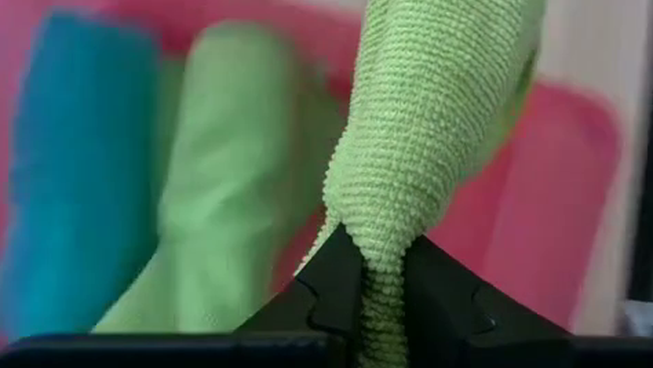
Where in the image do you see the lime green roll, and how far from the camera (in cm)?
[379, 228], 8.7 cm

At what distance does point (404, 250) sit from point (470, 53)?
0.044m

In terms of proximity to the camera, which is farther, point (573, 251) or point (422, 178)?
point (573, 251)

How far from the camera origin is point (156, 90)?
0.668ft

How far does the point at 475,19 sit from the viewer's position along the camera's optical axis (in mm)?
93

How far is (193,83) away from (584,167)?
21.6 centimetres

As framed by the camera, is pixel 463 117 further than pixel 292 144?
No

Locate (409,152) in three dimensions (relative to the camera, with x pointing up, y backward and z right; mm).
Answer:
(6, -89, 17)

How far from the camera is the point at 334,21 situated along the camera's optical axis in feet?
0.766

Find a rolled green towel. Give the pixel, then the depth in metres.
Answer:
(229, 179), 0.193 metres

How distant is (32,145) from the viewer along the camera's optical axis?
0.194 meters

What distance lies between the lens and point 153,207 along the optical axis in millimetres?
200

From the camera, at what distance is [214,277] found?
0.188m

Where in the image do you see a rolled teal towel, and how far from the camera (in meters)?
(79,179), 0.192 meters

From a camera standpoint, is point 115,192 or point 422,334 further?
point 115,192

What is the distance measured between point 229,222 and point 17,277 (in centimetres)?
9.5

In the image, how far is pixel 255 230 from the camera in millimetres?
194

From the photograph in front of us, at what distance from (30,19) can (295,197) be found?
0.521ft

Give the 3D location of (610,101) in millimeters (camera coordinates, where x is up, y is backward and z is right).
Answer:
(48, -248, 164)

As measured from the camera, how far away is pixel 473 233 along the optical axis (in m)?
0.244
